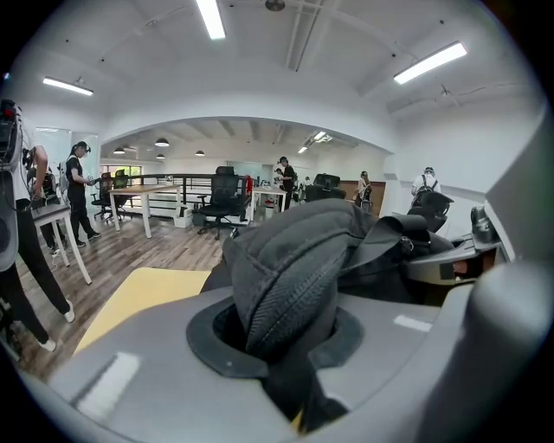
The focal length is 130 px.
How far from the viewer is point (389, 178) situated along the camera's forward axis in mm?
2822

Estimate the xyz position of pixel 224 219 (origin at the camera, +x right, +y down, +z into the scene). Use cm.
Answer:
(-102.6, -0.5, 261.9)

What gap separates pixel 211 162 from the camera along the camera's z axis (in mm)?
4555

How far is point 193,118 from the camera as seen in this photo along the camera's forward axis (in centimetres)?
206.0

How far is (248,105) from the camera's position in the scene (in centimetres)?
208.1

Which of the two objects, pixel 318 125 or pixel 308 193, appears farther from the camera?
pixel 318 125

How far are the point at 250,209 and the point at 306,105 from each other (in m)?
2.662

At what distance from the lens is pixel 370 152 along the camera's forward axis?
11.872ft

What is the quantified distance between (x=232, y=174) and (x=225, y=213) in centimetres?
80.0

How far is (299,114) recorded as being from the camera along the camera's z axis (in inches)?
86.77

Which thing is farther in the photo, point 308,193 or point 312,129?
point 312,129

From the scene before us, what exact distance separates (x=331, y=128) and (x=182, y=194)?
11.760 feet

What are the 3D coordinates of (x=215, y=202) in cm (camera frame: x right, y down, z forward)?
(-108.7, -30.9, 228.3)

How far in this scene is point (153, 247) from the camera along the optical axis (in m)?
1.459

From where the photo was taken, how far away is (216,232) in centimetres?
228.1

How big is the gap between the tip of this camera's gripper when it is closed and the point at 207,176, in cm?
288.9

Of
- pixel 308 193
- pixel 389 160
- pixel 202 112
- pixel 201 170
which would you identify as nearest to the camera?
pixel 308 193

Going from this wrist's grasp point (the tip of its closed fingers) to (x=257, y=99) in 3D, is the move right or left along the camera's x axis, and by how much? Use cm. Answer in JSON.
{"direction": "left", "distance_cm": 33.6}

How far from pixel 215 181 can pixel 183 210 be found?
2.854 feet

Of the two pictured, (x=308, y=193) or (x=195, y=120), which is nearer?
(x=308, y=193)

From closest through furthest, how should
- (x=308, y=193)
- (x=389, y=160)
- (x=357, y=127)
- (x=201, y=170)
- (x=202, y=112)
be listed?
(x=308, y=193) → (x=202, y=112) → (x=357, y=127) → (x=389, y=160) → (x=201, y=170)

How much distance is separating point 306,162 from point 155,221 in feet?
18.099

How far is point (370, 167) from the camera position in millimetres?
3612

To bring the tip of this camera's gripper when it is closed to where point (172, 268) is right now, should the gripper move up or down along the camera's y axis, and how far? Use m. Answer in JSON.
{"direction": "down", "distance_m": 0.501}

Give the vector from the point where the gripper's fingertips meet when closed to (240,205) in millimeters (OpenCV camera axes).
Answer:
(-705, -346, 2531)

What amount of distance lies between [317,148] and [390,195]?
11.565ft

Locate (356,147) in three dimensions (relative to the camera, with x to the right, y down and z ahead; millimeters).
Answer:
(3301, -2899, 4333)
